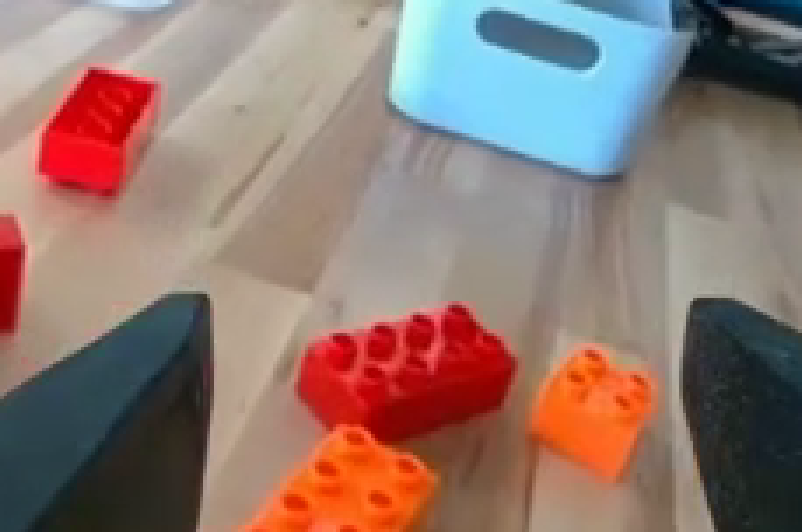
Turn this picture upside down. Is the small orange square brick @ (590, 407) then on the left or right of the red studded plastic brick @ (411, 369)?
left
To pan the camera from the red studded plastic brick @ (411, 369) toward the small orange square brick @ (590, 407), which way should it turn, left or right?
right
Does the white plastic bin @ (541, 33) come before or after the image centre in a right-to-left scan?
before
